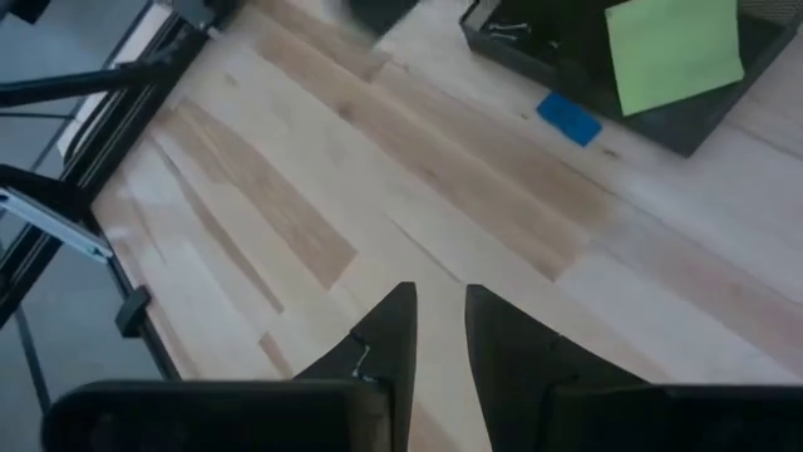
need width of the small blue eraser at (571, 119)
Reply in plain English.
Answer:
For the small blue eraser at (571, 119), the width is 1.0 in.
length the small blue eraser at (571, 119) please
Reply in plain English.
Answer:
From one end to the other, the small blue eraser at (571, 119) is roughly 2.0 in.
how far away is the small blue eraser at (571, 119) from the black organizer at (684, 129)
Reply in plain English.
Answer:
The small blue eraser at (571, 119) lies at a distance from the black organizer at (684, 129) of about 3.0 in.
